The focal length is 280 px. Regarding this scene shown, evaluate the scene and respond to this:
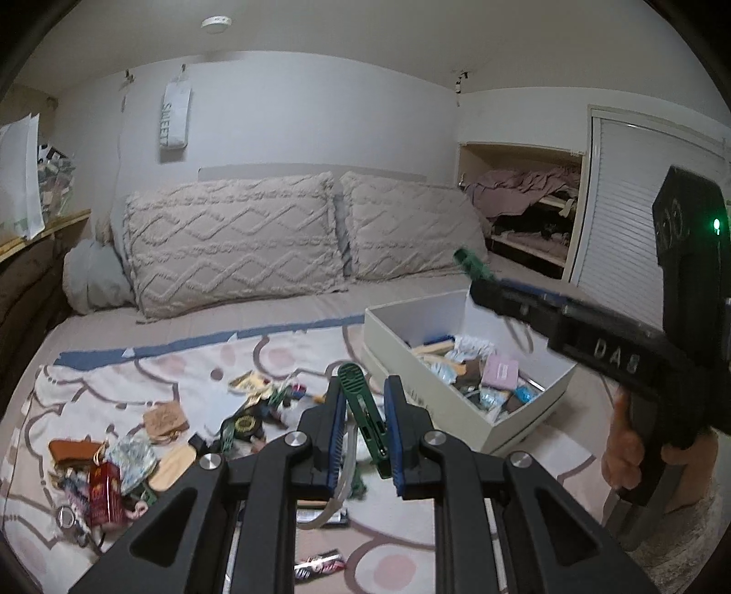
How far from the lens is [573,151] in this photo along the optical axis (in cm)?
78.9

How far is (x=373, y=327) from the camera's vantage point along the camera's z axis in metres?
0.474

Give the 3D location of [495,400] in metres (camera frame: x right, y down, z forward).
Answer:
(0.215, 0.142, 0.408)

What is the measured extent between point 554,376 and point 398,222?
0.717 meters

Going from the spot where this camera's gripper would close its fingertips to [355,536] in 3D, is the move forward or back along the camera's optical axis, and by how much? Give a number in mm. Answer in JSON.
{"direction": "forward", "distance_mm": 107}

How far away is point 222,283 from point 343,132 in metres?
0.910

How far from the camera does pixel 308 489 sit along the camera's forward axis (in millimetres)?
63

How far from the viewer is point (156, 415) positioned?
1.113 feet

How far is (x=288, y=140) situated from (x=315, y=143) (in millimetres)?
124

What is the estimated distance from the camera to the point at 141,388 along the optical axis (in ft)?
1.245

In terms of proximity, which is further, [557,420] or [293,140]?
[293,140]

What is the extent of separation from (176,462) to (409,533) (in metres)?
0.300

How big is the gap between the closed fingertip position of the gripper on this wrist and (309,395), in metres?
0.302

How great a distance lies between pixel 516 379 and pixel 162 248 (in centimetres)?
87.3

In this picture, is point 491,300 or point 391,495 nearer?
point 491,300

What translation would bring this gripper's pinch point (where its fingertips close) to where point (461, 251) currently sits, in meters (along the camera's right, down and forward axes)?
(0.063, -0.075, 0.038)

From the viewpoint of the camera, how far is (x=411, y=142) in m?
1.269

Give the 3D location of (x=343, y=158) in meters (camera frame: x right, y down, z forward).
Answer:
(-0.090, -0.731, 1.179)

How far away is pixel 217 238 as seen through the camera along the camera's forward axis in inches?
26.80

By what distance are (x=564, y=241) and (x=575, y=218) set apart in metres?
0.215

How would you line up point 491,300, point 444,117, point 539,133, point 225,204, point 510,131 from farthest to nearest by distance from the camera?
point 444,117, point 510,131, point 539,133, point 225,204, point 491,300

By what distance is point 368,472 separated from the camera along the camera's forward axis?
0.320m

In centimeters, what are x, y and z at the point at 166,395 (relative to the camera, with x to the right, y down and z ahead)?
(-34.1, 14.2, 38.6)

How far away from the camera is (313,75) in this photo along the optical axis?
909mm

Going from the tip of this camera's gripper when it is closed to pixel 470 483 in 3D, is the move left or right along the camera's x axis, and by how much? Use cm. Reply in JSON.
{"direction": "right", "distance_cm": 2.7}

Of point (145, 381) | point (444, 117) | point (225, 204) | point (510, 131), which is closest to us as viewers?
point (145, 381)

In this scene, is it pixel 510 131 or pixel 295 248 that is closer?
pixel 295 248
